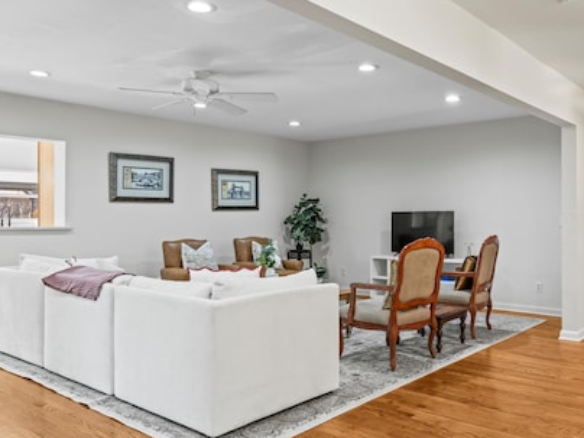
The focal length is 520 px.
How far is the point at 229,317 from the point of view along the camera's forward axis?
2.92 meters

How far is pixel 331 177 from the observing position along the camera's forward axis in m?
8.79

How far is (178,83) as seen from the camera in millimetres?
5242

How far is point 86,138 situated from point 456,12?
482cm

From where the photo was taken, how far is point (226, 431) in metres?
2.92

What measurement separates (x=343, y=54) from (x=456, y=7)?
122cm

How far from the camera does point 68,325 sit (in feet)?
13.3

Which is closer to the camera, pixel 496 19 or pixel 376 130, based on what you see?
pixel 496 19

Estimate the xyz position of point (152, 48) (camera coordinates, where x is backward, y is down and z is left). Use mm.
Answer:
(-4179, -1309, 1052)

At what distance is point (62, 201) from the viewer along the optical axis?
6.29 metres

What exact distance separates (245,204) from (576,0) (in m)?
5.87

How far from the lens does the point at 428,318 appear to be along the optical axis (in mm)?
4365

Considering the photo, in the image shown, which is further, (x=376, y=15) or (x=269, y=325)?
(x=269, y=325)

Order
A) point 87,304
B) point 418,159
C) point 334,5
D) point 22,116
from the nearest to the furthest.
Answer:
1. point 334,5
2. point 87,304
3. point 22,116
4. point 418,159

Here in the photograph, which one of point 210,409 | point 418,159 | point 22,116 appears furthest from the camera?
point 418,159

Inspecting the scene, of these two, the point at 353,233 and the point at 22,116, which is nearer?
the point at 22,116

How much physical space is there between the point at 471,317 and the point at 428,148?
10.3ft

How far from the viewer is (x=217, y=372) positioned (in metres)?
2.87

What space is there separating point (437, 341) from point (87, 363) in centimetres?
284

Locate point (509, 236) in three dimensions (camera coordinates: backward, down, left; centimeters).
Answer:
(-664, 23, -289)

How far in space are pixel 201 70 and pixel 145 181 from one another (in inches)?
105

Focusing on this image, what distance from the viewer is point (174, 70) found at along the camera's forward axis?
478 cm

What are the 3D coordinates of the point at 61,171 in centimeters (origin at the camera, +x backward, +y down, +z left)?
(-632, -54, 258)
